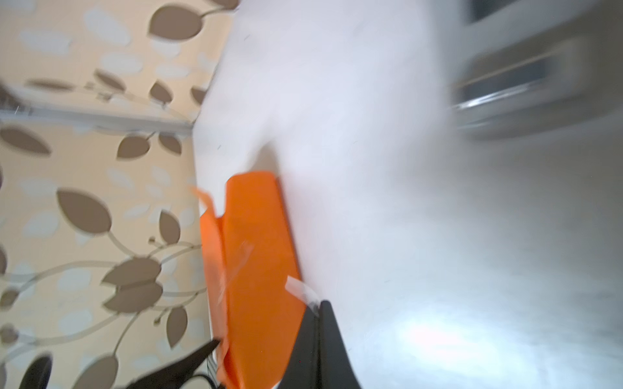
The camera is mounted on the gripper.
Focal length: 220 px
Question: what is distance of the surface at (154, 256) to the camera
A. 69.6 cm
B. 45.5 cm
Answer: A

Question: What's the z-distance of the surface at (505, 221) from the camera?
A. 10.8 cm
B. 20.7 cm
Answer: A

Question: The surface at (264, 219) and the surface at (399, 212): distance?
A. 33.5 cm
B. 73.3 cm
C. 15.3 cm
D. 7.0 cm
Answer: C

